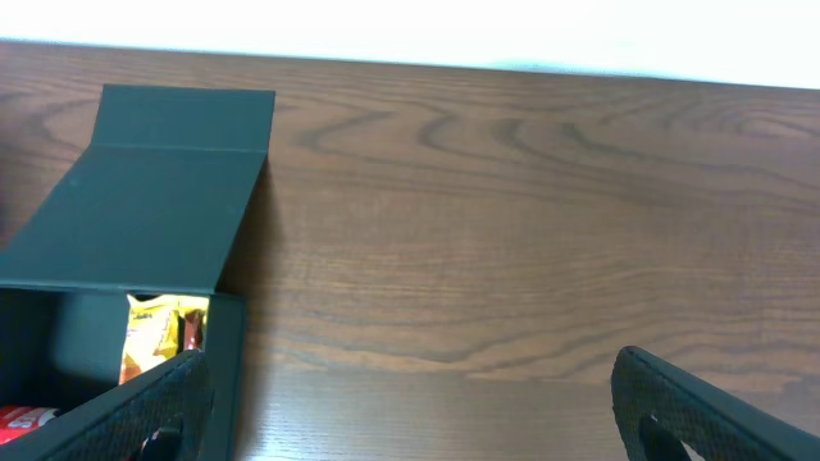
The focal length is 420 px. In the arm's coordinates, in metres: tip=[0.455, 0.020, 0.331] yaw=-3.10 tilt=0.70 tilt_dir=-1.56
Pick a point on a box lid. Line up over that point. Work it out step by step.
Box lid: at (130, 231)
Going straight down, the gripper lands at: (401, 351)
Error right in the picture ≈ -0.254 m
Error up in the picture ≈ 0.108 m
Picture right, in the arm's axes = (cos(yaw), sin(yaw)) = (cos(-3.10), sin(-3.10)) = (-0.999, -0.042)
Picture up, in the arm's axes = (-sin(yaw), cos(yaw)) = (0.042, -0.999)
Move = error right × picture right + error up × picture up = -0.254 × (-0.999, -0.042) + 0.108 × (0.042, -0.999) = (0.258, -0.097) m
New position = tip + move = (0.455, 0.020) + (0.258, -0.097) = (0.713, -0.077) m
Distance to move = √(0.258² + (-0.097)²) = 0.276 m
Already lined up (within 0.02 m)? 0.276 ≥ 0.02, so no
